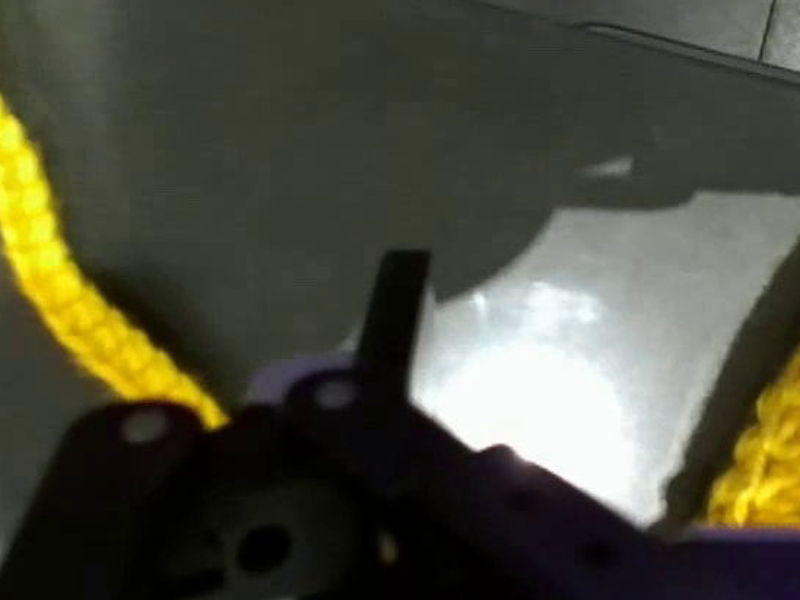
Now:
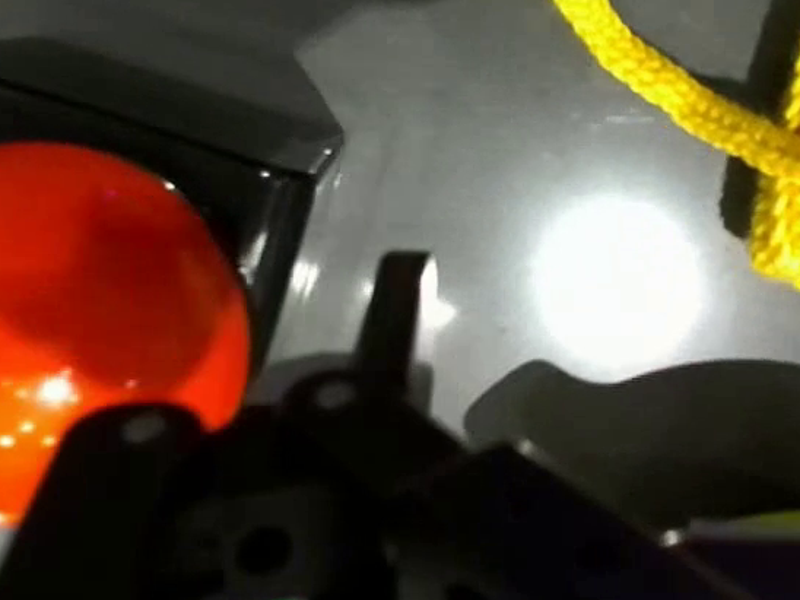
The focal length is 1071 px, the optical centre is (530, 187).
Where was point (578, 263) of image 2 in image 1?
out of view
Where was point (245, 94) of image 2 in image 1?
out of view
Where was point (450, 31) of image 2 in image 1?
out of view
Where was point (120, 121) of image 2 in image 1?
out of view
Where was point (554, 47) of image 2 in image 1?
out of view
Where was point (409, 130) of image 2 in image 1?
out of view
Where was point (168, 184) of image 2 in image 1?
out of view
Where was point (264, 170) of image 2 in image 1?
out of view
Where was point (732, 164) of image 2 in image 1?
out of view
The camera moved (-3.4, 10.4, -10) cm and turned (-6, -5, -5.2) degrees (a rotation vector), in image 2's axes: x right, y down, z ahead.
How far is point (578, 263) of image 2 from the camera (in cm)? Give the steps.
Match in image 1: out of view, so can't triangulate
Estimated depth ≈ 33.3 cm
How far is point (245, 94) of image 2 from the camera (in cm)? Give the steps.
Match in image 1: out of view, so can't triangulate
Estimated depth ≈ 31.7 cm
